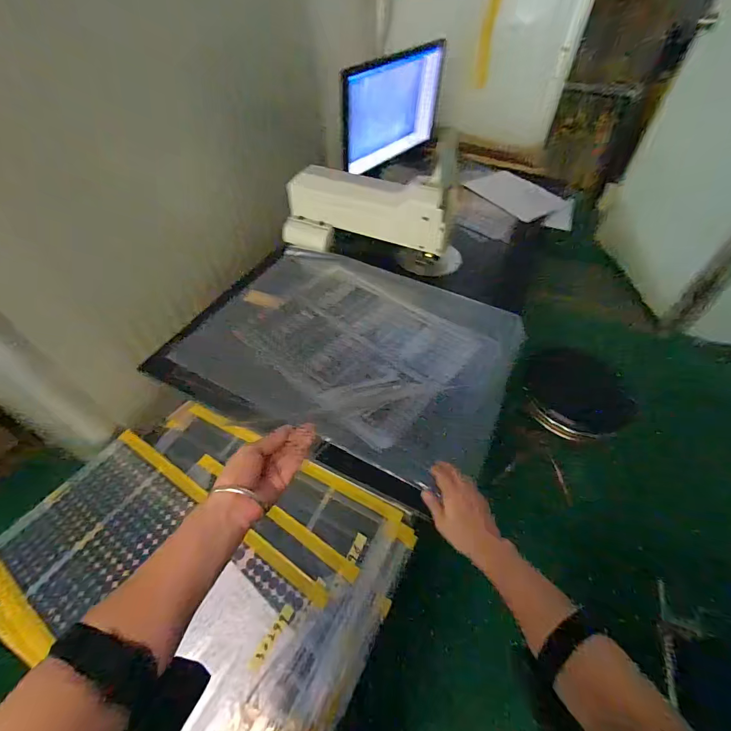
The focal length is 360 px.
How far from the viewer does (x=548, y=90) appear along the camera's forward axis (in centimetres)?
143.6

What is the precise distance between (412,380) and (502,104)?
4.773 feet

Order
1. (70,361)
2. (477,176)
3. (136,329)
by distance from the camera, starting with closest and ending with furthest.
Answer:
(70,361) → (136,329) → (477,176)

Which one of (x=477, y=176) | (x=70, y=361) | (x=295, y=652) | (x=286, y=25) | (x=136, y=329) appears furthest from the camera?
(x=477, y=176)

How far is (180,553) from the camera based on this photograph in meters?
0.314

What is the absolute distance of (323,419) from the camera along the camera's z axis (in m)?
0.701

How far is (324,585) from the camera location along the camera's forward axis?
2.322 ft

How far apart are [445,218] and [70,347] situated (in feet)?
3.163

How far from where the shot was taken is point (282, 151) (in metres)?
1.454

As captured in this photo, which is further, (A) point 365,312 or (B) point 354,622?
(A) point 365,312

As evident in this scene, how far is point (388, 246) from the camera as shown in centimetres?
106.4

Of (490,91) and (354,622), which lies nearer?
(354,622)

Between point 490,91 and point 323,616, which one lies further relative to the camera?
point 490,91

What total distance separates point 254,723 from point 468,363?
73.2 cm

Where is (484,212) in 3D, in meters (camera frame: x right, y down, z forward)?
(0.413, -0.534, 1.260)

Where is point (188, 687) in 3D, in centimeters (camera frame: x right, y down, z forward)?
(-14.6, 26.6, 29.8)

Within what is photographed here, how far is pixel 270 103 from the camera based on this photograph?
4.402 ft

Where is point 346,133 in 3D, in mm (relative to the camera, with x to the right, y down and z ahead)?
(-56, -680, 1063)

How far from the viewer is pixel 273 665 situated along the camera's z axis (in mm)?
637

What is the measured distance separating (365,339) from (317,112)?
1154 millimetres

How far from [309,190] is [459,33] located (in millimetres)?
1022

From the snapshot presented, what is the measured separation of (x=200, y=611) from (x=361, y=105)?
127.7 centimetres

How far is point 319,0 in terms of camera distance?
1.234m
